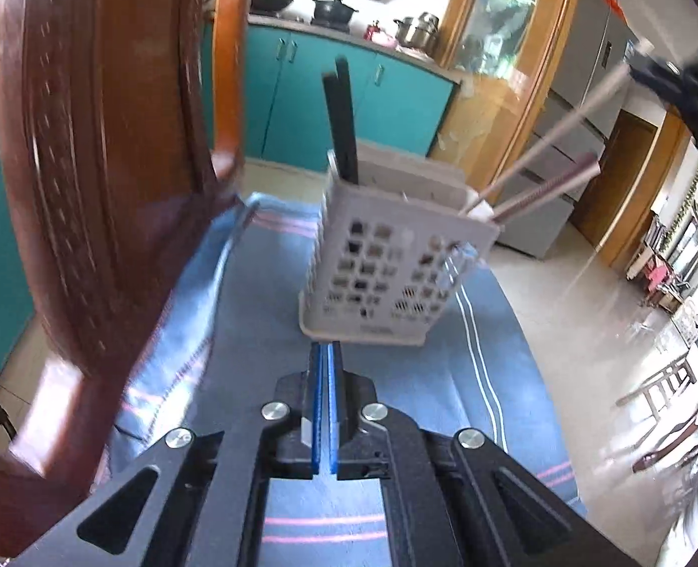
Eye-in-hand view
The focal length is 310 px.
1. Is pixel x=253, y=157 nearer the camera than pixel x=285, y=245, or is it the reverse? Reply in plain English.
From the camera's viewpoint, the closer of pixel x=253, y=157 and pixel x=285, y=245 is pixel x=285, y=245.
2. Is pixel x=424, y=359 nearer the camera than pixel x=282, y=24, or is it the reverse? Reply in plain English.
From the camera's viewpoint, the closer of pixel x=424, y=359 and pixel x=282, y=24 is pixel x=424, y=359.
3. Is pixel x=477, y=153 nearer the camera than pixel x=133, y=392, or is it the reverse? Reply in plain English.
From the camera's viewpoint, the closer of pixel x=477, y=153 and pixel x=133, y=392 is pixel x=133, y=392.
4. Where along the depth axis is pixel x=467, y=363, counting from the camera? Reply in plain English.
The camera sees pixel x=467, y=363 at a depth of 0.324 meters.
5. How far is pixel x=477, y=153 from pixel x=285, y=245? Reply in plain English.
Between pixel x=477, y=153 and pixel x=285, y=245, the distance is 1.082 meters.
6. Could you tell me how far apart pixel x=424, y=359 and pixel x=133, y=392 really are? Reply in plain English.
The distance separating pixel x=424, y=359 and pixel x=133, y=392 is roughly 0.279 meters.
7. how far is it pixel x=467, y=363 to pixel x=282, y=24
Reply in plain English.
The segment joining pixel x=467, y=363 and pixel x=282, y=24 has a length of 1.550 meters.
